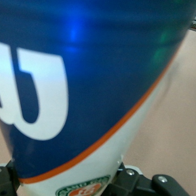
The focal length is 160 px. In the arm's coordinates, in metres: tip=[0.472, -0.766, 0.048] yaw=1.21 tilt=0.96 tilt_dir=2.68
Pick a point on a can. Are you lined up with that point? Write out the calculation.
Can: pixel (69, 81)
Where the gripper would land if lowered vertically: (65, 179)
Offset right in the image ≈ -0.010 m, after correcting for the viewing angle (in raw pixels, the point is right of the landing spot)
Offset up in the image ≈ -0.039 m, after correcting for the viewing angle (in raw pixels, the point is above the landing spot)
Image right, in the arm's axes = (cos(yaw), sin(yaw)) = (cos(1.21), sin(1.21)) = (0.353, 0.936)
Image up, in the arm's axes = (-sin(yaw), cos(yaw)) = (-0.936, 0.353)
Move = offset right × image right + offset up × image up = -0.010 × (0.353, 0.936) + (-0.039) × (-0.936, 0.353) = (0.033, -0.023) m
Goal = tip + move = (0.472, -0.766) + (0.033, -0.023) = (0.505, -0.789) m
Length of the move = √(0.033² + (-0.023)²) = 0.040 m
Lined up (within 0.02 m)? 0.040 ≥ 0.02, so no
